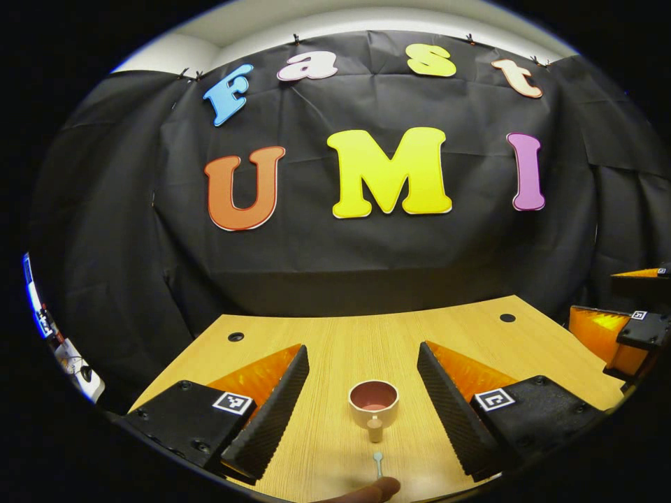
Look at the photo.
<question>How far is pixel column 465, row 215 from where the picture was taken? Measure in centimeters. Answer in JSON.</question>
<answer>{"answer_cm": 55.3}</answer>
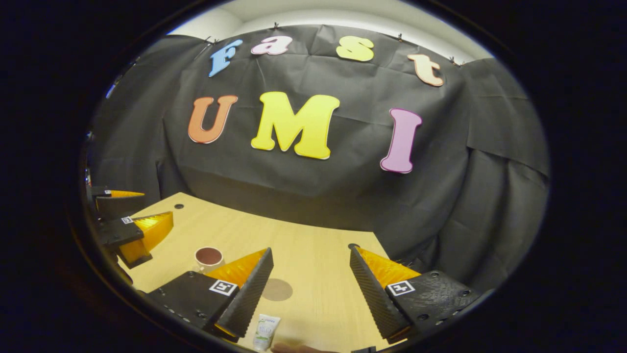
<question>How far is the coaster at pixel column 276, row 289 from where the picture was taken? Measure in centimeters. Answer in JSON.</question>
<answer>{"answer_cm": 30.6}</answer>
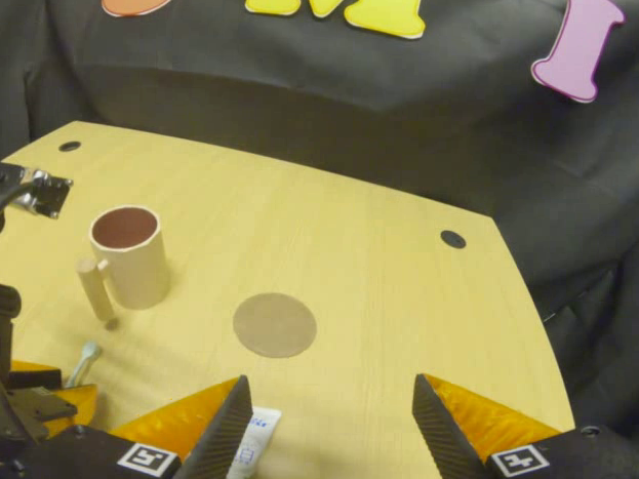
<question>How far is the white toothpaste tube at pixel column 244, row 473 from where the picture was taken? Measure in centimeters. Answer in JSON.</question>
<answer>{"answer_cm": 19.6}</answer>
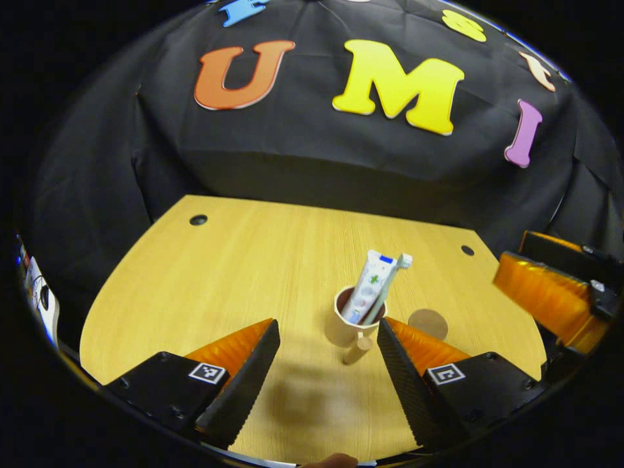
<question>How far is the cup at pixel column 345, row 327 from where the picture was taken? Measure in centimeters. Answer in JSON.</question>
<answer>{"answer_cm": 22.7}</answer>
